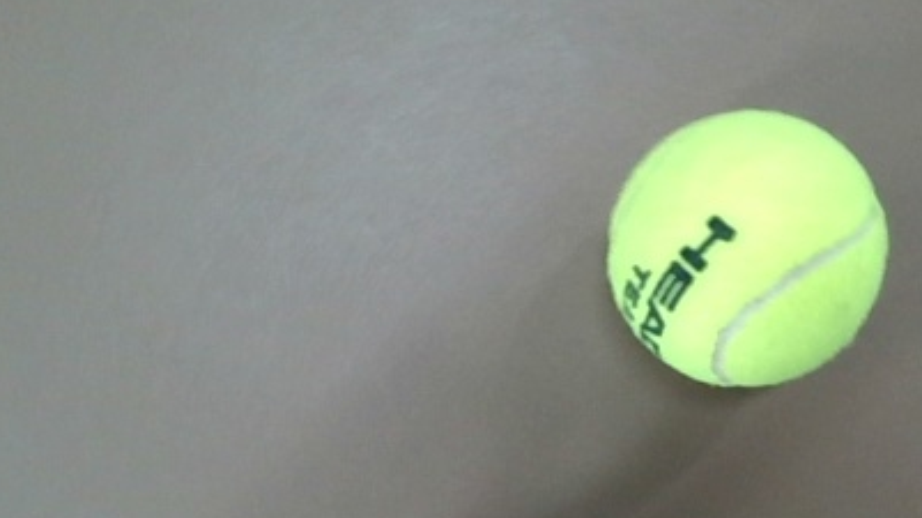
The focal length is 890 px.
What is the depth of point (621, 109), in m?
0.237
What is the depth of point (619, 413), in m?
0.249
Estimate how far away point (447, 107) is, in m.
0.234
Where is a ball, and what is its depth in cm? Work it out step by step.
Pixel: (746, 252)
Opposite edges: (648, 349), (848, 149)
Size in pixels = √((848 − 648)² + (349 − 149)²) = 283 px
True size ≈ 6.4 cm
Depth = focal length × true size / size in pixels = 890 × 6.4 / 283 = 20.1 cm
